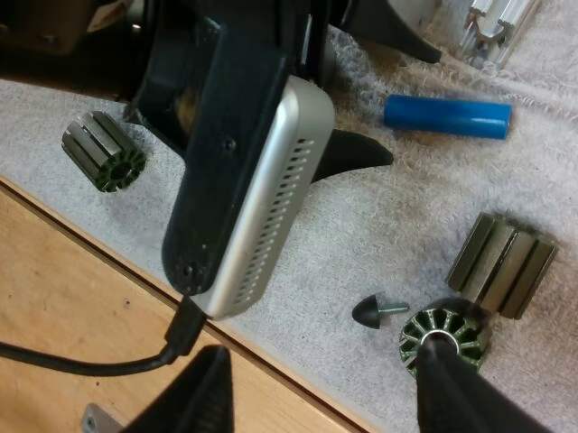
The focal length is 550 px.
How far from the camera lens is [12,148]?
17.85 inches

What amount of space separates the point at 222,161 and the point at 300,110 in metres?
0.028

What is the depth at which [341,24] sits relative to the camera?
0.218 m

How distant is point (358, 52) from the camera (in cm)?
32.4

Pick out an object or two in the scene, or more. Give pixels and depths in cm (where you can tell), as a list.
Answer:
- small black pin (370, 311): 31.0 cm
- dark ring (443, 335)

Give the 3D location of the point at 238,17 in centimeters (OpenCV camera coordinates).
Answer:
(-1.9, -7.0, 18.7)

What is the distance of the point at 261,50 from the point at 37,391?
15.68 inches

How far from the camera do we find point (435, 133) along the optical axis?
302 millimetres

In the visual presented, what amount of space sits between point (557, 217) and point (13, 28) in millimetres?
252

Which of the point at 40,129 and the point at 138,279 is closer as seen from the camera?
the point at 138,279

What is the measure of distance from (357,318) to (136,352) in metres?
0.175

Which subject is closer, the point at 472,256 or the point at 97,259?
the point at 472,256

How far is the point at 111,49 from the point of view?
180mm

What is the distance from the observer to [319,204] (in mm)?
337

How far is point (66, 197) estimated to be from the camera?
0.428 meters

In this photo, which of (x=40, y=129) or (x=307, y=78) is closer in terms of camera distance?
(x=307, y=78)

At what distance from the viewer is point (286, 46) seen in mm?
200

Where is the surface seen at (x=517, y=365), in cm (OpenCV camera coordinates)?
(11.6, 7.3, 29.0)
